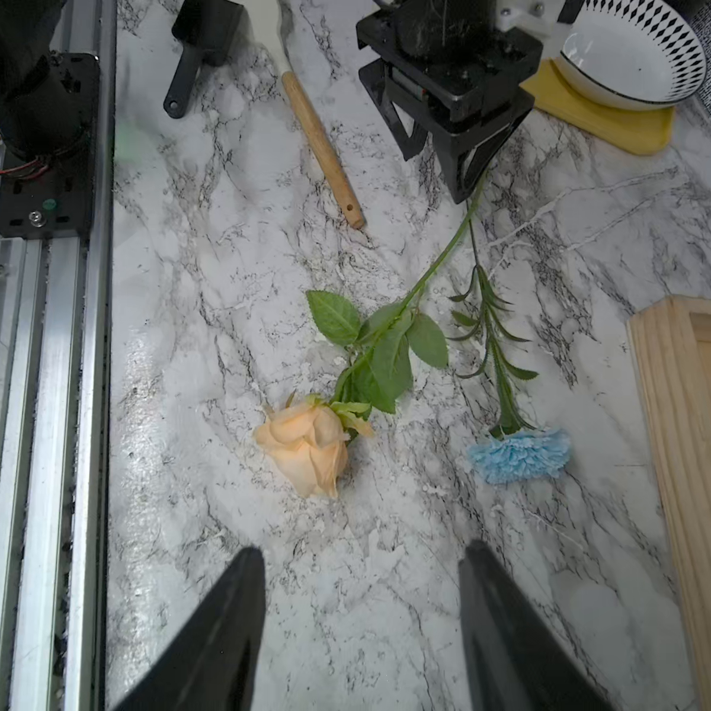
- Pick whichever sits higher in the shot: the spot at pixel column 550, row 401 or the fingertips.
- the spot at pixel column 550, row 401
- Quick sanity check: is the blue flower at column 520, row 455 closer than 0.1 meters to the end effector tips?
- nope
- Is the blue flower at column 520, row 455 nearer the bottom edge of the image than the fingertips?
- nope
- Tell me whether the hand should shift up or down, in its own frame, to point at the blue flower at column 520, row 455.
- down
